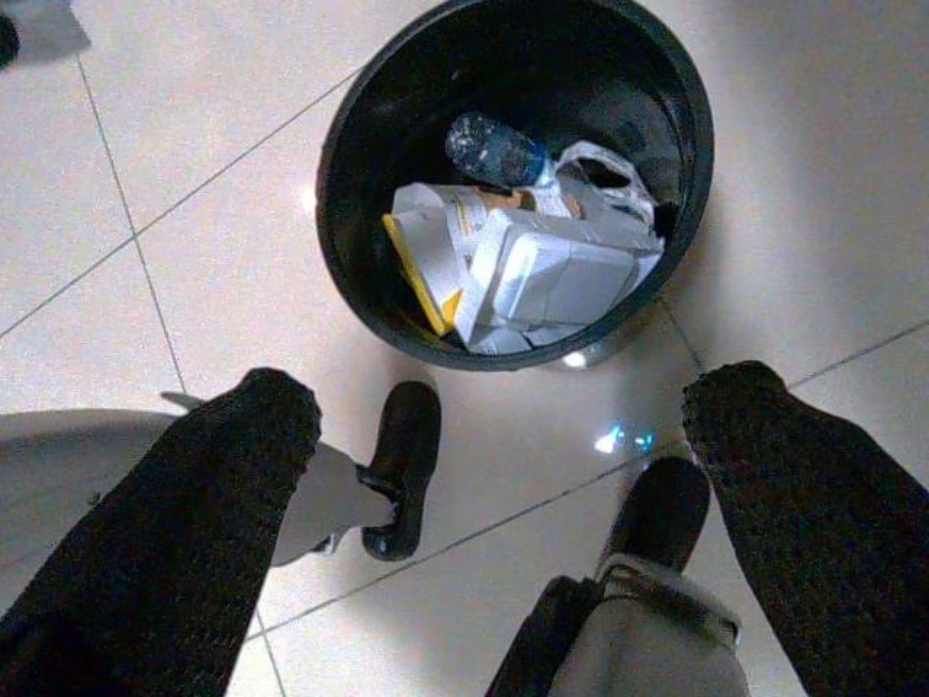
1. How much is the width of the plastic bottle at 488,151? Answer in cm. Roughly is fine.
5 cm
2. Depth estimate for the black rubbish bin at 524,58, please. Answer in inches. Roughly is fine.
17 in
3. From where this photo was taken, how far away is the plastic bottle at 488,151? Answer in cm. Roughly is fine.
45 cm
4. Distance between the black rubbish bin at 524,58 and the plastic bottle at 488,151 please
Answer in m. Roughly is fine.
0.07 m
